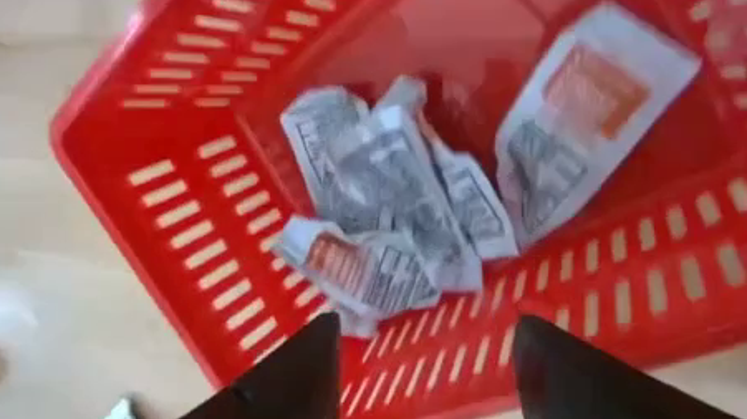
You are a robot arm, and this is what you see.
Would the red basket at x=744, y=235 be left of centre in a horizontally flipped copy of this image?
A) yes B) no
A
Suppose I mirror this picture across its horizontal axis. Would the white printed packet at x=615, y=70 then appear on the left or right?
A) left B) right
B
